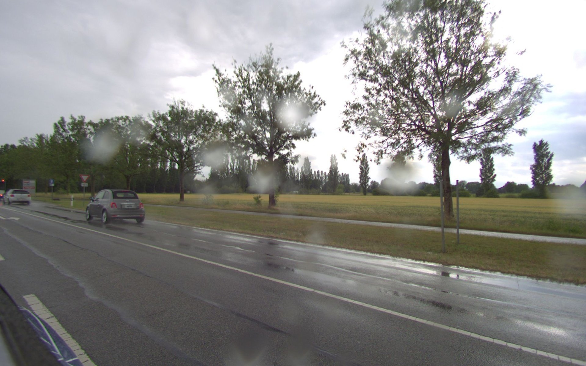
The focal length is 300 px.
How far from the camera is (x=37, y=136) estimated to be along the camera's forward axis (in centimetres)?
6933

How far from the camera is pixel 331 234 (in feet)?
37.3

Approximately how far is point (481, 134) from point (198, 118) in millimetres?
24503

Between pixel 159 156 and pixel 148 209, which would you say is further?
pixel 159 156

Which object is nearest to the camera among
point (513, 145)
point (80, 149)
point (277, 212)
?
point (513, 145)

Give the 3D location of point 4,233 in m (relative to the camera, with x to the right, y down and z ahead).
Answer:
(-9.60, 1.68, 10.29)

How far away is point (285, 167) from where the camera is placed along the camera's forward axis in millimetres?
24141

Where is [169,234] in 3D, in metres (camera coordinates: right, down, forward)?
(-4.05, 1.73, 10.37)

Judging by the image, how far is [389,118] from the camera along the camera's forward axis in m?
15.1

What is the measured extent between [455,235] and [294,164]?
575 inches

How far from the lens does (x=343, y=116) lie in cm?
1534

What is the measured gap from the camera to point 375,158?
615 inches

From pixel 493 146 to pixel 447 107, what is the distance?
10.3 feet

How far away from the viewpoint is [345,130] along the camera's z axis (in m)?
16.6

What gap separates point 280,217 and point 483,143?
1164 centimetres

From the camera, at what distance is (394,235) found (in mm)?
10861

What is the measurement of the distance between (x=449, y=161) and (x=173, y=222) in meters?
14.2

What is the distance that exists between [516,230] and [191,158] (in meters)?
28.9

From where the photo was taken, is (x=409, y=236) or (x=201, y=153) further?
(x=201, y=153)

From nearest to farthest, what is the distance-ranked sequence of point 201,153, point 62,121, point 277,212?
point 277,212, point 201,153, point 62,121

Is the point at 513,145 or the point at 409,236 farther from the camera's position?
the point at 513,145

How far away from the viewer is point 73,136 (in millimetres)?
48060

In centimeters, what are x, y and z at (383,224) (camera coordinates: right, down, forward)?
(482, 211, 1539)
